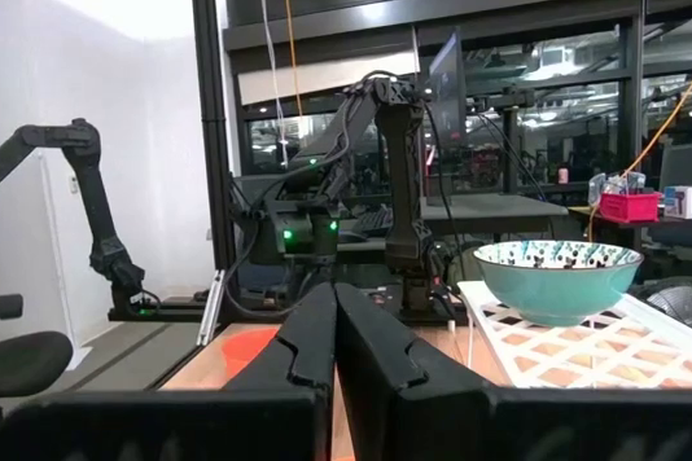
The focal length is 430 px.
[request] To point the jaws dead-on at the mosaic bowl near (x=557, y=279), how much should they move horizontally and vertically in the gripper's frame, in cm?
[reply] 18.8 to the right, 9.2 down
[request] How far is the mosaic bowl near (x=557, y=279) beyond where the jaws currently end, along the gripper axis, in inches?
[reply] 7.5
